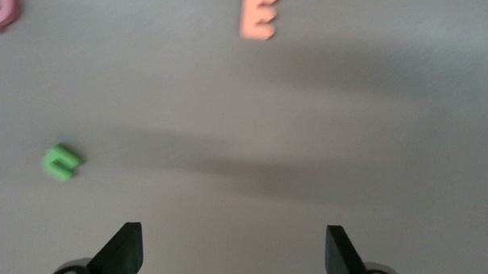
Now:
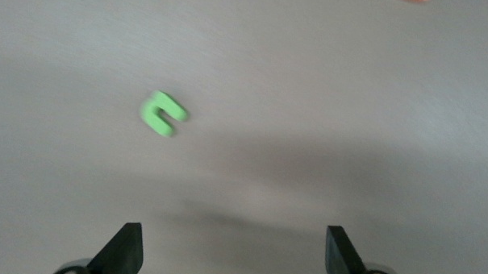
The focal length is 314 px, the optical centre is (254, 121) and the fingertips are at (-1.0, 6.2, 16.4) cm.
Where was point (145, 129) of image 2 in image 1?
[49, 180]
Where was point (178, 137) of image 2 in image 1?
[80, 177]
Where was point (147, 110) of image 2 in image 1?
[46, 165]
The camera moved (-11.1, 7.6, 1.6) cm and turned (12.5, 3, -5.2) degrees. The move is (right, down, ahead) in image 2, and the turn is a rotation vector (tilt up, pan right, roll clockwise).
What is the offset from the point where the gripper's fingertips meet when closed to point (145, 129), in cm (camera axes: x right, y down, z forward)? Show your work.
Match in image 1: (49, 180)
Lens distortion: small
With the camera's turn undone = (49, 180) rotated by (-12.5, -3, 5.2) degrees = (2, 237)
Shift in x = 2 − 145 = -143 px
Pixels from centre = 2 − 254 = -252 px
Depth = (focal length × move right − pixels from centre × move ahead) / shift = (314 × (-11.1) − (-252) × 1.6) / (-143) = (-3485.4 − (-403.2)) / (-143) = -3082.2 / (-143) = 21.6 cm
Right of the camera = (x − centre x) × depth / focal length = (145 − 254) × 21.6 / 314 = -7.5 cm
Down from the camera = (y − centre y) × depth / focal length = (129 − 121) × 21.6 / 314 = 0.6 cm
From the fingertips = (right, down, depth) − fingertips = (-7.5, 0.6, 21.6) − (-1.0, 6.2, 16.4) = (-6.5, -5.6, 5.2) cm
Is that point where the fingertips would close? no
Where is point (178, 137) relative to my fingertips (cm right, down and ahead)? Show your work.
Match in image 1: (80, 177)
Lens distortion: small
With the camera's turn undone = (80, 177) rotated by (-12.5, -3, 5.2) degrees = (38, 236)
Shift in x = 38 − 178 = -140 px
Pixels from centre = 38 − 254 = -216 px
Depth = (focal length × move right − pixels from centre × move ahead) / shift = (314 × (-11.1) − (-216) × 1.6) / (-140) = (-3485.4 − (-345.6)) / (-140) = -3139.8 / (-140) = 22.4 cm
Right of the camera = (x − centre x) × depth / focal length = (178 − 254) × 22.4 / 314 = -5.4 cm
Down from the camera = (y − centre y) × depth / focal length = (137 − 121) × 22.4 / 314 = 1.1 cm
From the fingertips = (right, down, depth) − fingertips = (-5.4, 1.1, 22.4) − (-1.0, 6.2, 16.4) = (-4.4, -5.1, 6.0) cm
Is that point where the fingertips would close? no
